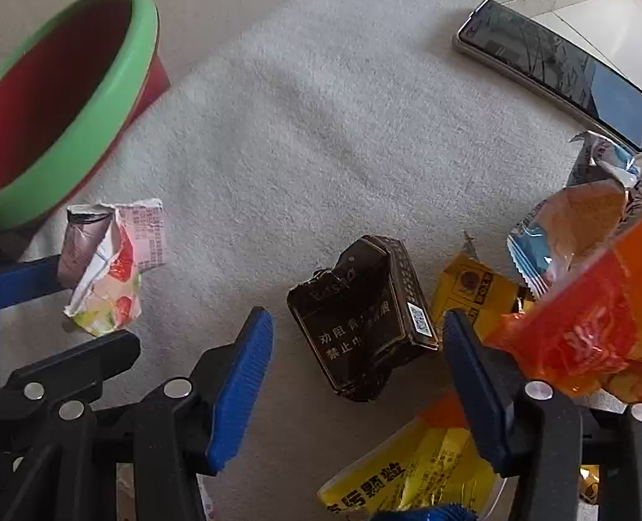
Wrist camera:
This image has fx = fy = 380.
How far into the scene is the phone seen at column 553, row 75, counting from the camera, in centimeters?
19.7 centimeters.
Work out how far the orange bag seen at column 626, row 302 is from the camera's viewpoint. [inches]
3.1 inches.
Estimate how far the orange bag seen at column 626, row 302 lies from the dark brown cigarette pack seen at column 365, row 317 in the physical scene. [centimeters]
9.5 centimeters.
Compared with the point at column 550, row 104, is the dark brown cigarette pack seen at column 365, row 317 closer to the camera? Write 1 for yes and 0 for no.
1
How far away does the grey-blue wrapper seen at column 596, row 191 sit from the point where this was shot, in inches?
4.7 inches.
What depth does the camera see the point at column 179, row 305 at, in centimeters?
18.2 centimeters.
